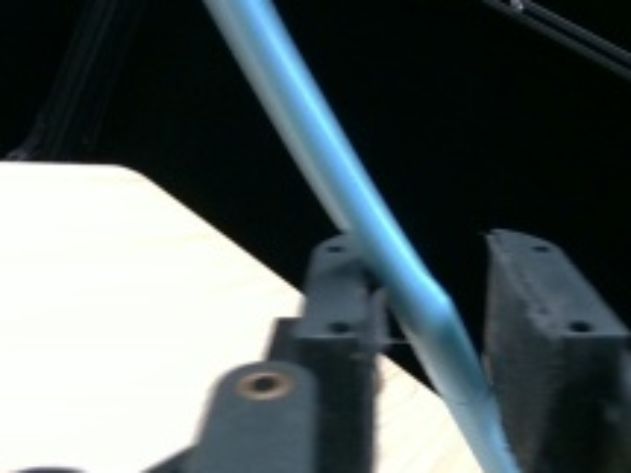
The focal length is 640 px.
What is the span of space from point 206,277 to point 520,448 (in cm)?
45.7

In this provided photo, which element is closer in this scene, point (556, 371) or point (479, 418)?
point (556, 371)

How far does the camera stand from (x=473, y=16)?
3.634 ft

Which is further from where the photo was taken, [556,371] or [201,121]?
[201,121]

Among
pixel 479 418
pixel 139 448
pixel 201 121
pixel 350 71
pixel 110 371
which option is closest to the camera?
pixel 479 418

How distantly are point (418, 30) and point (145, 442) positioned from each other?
99.1cm

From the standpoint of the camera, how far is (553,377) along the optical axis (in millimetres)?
75

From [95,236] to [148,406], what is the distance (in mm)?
186

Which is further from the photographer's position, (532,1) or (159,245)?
(532,1)

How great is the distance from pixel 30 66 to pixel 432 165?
0.87m

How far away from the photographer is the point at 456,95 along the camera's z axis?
1.12 m

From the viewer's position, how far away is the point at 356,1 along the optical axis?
120.9 cm

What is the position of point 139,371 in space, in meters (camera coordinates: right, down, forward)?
(-0.101, 0.079, 0.384)

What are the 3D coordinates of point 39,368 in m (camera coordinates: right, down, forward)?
(-0.142, 0.069, 0.348)

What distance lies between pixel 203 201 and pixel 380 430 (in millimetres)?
982

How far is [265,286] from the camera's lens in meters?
0.56

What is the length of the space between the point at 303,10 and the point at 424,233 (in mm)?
498

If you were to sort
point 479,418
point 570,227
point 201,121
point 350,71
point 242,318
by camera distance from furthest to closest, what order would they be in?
point 201,121, point 350,71, point 570,227, point 242,318, point 479,418

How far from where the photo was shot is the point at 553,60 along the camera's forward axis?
1042 millimetres

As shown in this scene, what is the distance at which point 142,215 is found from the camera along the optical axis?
57.6 cm

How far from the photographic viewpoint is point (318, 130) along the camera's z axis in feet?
0.30

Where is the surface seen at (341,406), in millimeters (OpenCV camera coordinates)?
(3, 21, 80)

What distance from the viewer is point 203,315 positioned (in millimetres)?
473
